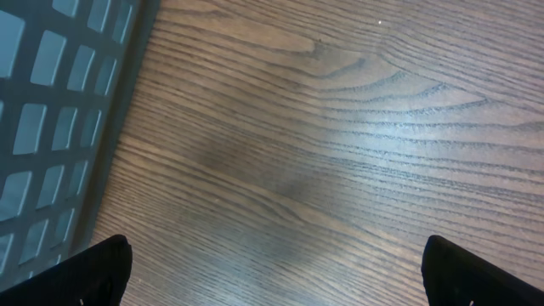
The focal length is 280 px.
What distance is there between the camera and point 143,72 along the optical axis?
0.757 feet

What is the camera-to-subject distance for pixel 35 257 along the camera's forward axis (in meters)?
0.182

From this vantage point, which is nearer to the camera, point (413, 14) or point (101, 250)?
point (101, 250)

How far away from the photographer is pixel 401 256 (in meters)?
0.214

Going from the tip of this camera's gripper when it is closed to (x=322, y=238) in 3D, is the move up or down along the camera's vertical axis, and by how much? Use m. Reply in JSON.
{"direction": "down", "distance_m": 0.034}

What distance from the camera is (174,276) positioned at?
23.7 centimetres

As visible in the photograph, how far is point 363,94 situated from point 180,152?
154 mm

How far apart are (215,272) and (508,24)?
0.295 meters

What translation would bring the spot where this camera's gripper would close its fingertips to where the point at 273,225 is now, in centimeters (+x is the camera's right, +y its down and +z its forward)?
(0.1, 2.4, 13.0)

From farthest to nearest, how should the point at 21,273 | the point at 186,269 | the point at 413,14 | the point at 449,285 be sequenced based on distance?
1. the point at 186,269
2. the point at 413,14
3. the point at 21,273
4. the point at 449,285

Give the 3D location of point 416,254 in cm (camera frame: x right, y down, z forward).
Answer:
(11.2, 7.8, 21.3)

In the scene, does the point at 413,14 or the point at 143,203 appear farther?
the point at 143,203

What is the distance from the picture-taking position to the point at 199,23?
22.3 cm

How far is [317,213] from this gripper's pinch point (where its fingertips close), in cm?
13.1

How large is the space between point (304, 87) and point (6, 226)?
8.12 inches

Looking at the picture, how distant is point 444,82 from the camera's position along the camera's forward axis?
20.5 cm

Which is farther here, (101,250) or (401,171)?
(401,171)

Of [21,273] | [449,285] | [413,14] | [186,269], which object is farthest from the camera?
[186,269]

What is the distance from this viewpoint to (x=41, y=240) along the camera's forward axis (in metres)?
0.183

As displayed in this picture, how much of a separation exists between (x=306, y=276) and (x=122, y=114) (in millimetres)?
203

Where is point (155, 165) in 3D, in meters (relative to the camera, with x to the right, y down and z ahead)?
(-0.100, 0.009, 0.233)

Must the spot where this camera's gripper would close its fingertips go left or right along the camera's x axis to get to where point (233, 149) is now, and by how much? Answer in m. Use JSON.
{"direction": "left", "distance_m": 0.032}

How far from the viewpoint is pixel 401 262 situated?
0.704ft

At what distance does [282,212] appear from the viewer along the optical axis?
8.79 inches

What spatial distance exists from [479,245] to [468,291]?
180mm

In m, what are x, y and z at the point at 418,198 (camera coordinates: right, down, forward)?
(0.111, 0.034, 0.211)

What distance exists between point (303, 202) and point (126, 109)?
0.167 m
